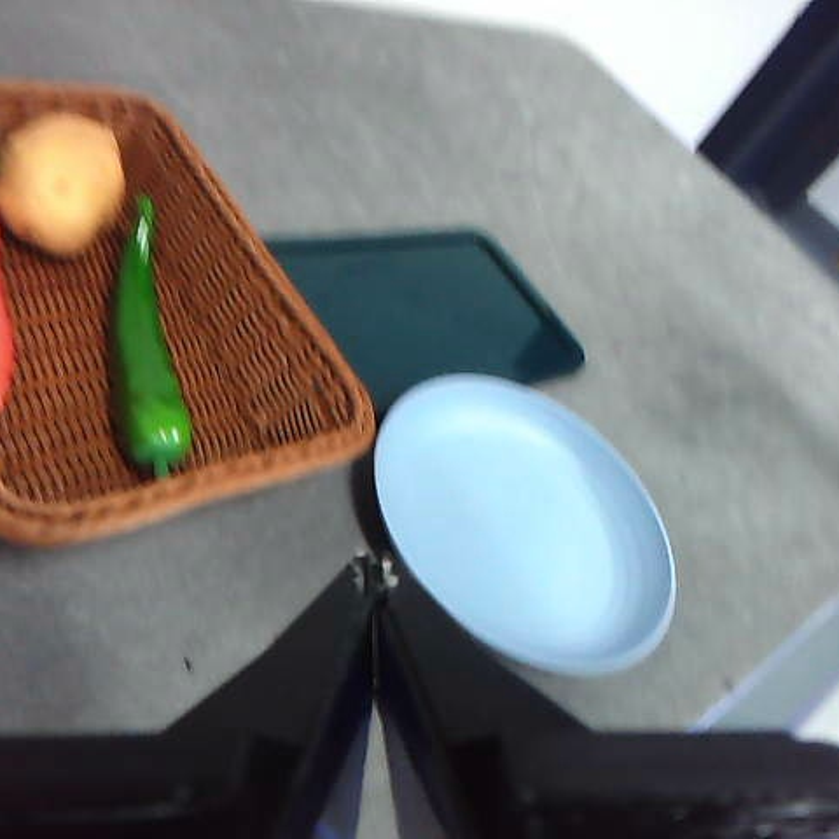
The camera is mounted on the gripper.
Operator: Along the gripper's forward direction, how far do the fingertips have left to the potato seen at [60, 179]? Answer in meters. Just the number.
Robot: 0.318
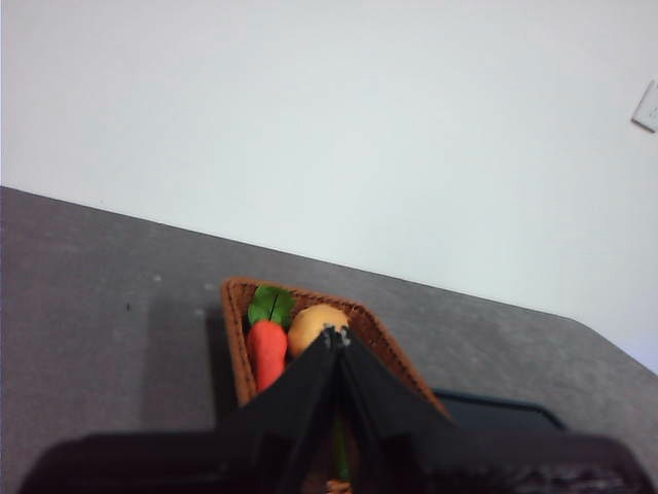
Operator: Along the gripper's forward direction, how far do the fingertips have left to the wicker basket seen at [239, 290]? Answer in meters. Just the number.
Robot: 0.351
